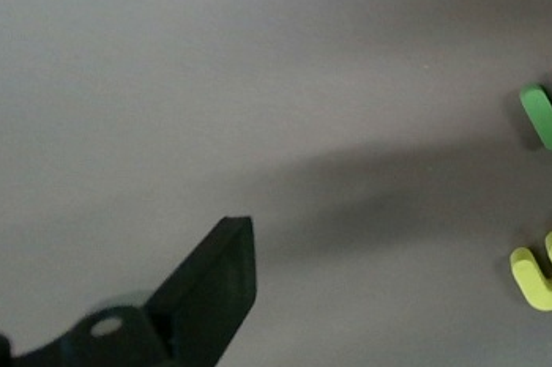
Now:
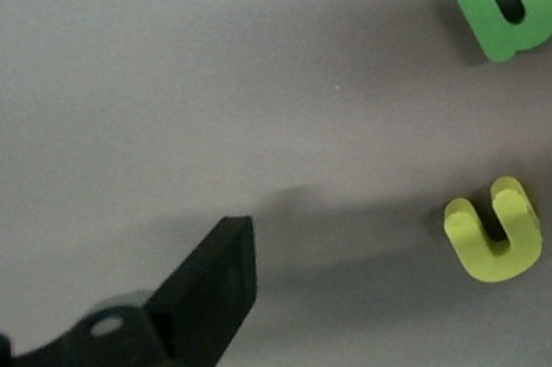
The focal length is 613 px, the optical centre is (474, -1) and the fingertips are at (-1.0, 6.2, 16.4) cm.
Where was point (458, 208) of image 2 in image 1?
[520, 255]
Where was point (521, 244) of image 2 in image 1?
out of view
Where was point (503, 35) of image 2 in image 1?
out of view
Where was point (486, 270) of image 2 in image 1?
[543, 300]
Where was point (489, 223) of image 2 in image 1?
[544, 265]
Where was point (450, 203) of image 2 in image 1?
[514, 252]
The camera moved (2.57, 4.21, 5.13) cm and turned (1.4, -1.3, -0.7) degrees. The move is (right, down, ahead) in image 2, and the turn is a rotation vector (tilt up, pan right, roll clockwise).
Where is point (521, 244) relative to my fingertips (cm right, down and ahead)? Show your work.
Same point in image 1: out of view, so can't triangulate
Depth ~ 16.4 cm
Right of the camera = (x - centre x) * depth / focal length = (521 - 474) * 16.4 / 613 = 1.3 cm
Down from the camera = (y - centre y) * depth / focal length = (244 - (-1)) * 16.4 / 613 = 6.6 cm
From the fingertips = (right, down, depth) - fingertips = (1.3, 6.6, 16.4) - (-1.0, 6.2, 16.4) = (2.3, 0.4, 0.0) cm
Would the fingertips close on that exact spot? maybe
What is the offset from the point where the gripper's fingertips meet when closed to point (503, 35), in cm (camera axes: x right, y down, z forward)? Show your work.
Same point in image 1: out of view, so can't triangulate
Depth ~ 15.6 cm
Right of the camera = (x - centre x) * depth / focal length = (503 - 474) * 15.6 / 613 = 0.7 cm
Down from the camera = (y - centre y) * depth / focal length = (35 - (-1)) * 15.6 / 613 = 0.9 cm
From the fingertips = (right, down, depth) - fingertips = (0.7, 0.9, 15.6) - (-1.0, 6.2, 16.4) = (1.7, -5.3, -0.8) cm
Would the fingertips close on that exact spot? no
